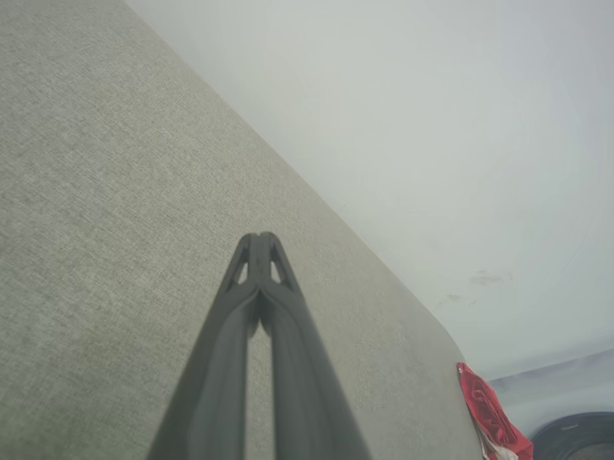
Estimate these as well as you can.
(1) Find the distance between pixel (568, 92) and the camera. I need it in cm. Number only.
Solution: 56.7
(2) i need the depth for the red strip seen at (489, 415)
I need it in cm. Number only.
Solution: 52.1
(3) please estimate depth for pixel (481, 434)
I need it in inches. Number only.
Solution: 19.9
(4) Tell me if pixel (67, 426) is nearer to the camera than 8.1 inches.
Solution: yep
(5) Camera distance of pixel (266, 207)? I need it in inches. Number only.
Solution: 12.8
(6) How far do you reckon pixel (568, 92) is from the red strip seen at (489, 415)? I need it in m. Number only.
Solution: 0.565
